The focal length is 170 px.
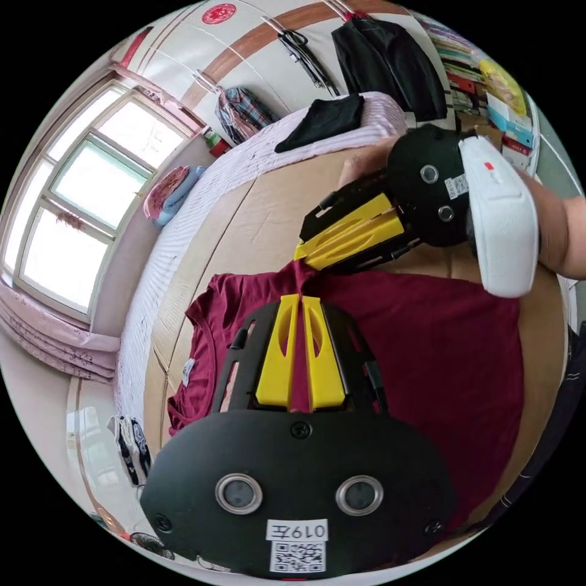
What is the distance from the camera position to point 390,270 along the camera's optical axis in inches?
13.59

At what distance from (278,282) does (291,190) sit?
1.407 feet

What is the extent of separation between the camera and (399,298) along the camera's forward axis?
0.310m

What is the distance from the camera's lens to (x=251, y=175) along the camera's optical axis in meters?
1.005

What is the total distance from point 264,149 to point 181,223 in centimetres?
130.1

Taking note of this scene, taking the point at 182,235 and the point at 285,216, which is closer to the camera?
the point at 285,216

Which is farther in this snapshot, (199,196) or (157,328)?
(199,196)

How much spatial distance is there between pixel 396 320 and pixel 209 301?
0.639 meters

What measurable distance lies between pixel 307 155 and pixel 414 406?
3.367ft

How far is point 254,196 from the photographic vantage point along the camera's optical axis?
30.54 inches

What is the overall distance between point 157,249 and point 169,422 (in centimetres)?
256.1

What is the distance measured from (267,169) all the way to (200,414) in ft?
4.251

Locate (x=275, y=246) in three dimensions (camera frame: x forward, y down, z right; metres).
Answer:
(0.553, -0.169, -0.070)

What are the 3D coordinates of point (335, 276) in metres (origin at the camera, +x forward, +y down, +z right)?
(0.382, -0.048, 0.087)

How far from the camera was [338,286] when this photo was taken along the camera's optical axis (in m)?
0.387

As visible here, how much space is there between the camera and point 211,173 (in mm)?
1927

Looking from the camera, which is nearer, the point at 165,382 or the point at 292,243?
the point at 292,243

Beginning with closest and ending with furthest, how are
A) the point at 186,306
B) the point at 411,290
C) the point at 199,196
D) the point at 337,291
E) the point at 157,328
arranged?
the point at 411,290
the point at 337,291
the point at 186,306
the point at 157,328
the point at 199,196

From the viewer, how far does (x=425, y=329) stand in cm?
26.4

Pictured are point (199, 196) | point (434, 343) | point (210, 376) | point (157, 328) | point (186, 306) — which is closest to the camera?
point (434, 343)

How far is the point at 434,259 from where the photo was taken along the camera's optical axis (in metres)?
0.294

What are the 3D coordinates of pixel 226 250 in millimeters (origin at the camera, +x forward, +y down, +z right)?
(727, -215, -319)

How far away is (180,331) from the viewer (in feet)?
2.383
